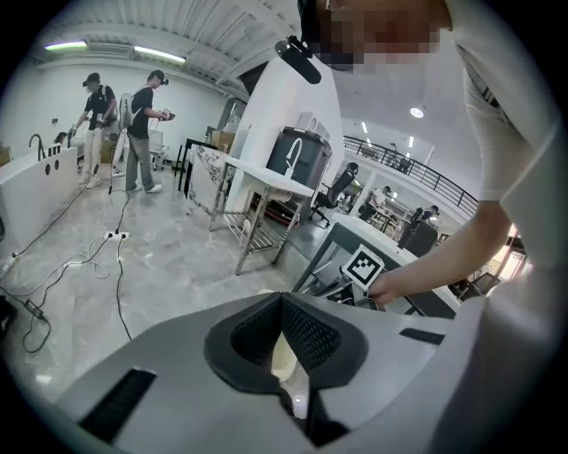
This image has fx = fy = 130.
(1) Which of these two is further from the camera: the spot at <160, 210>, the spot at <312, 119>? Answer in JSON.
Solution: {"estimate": "spot at <312, 119>"}
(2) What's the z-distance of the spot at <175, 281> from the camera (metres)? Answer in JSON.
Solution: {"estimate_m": 0.72}
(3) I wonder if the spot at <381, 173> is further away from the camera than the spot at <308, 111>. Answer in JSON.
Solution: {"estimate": true}
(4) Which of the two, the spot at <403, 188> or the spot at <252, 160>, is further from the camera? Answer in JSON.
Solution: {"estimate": "spot at <403, 188>"}
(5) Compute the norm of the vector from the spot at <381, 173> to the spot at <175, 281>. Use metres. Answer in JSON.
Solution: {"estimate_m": 7.37}
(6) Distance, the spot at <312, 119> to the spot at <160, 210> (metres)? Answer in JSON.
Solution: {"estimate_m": 3.10}
